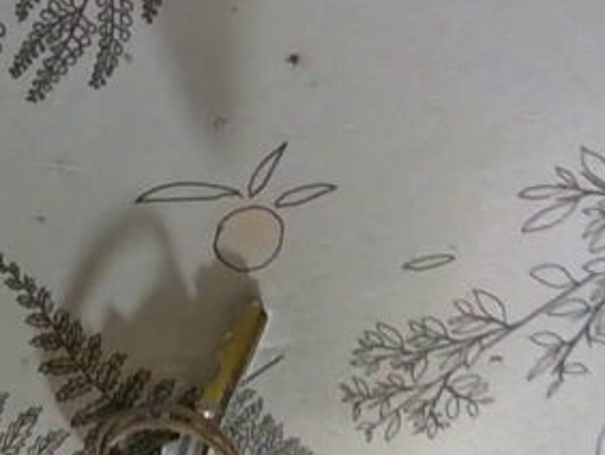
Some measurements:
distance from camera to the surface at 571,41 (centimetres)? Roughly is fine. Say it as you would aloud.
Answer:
Ten centimetres.
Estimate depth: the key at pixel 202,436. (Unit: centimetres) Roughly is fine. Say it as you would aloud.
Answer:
Ten centimetres.
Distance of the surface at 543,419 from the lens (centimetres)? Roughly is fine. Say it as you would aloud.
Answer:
Eleven centimetres.
